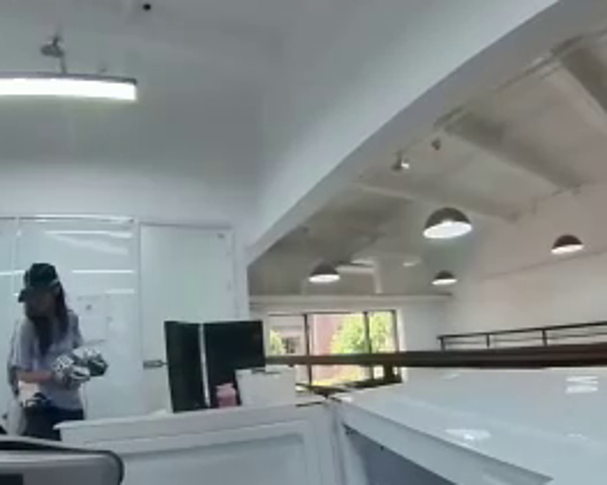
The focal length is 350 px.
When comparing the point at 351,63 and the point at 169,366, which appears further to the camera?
the point at 351,63

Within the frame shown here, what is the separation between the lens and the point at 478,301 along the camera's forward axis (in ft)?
17.488

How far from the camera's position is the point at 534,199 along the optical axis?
194.41 inches

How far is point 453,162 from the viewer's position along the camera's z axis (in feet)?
14.898

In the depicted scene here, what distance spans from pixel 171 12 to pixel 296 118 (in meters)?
1.327

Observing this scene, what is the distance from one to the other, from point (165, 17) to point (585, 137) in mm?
4903

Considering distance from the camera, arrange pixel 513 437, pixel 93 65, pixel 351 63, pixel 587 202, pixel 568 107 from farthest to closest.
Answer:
pixel 587 202, pixel 568 107, pixel 93 65, pixel 351 63, pixel 513 437

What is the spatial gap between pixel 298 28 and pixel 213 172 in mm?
1595

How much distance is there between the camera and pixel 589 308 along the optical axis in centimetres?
405.3

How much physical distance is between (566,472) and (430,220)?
3.485 meters

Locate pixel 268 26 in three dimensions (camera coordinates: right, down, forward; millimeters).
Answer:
(-336, -1821, 2846)

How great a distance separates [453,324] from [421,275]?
1.059 m

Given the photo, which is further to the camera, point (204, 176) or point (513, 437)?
point (204, 176)

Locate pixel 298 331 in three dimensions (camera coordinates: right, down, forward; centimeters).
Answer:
(-9.1, 131.7, 511.9)

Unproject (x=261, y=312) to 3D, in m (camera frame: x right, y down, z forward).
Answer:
(-0.616, 1.001, 5.010)

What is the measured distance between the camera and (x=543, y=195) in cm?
482.3

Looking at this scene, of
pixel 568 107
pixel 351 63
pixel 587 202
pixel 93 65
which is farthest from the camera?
pixel 587 202

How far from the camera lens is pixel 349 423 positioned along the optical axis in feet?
1.237

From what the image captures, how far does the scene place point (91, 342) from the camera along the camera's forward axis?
9.569ft

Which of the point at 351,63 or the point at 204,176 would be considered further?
the point at 204,176

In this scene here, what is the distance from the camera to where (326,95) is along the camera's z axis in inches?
92.60

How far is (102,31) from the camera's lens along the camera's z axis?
2.616 m

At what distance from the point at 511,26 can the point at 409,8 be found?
0.703 meters
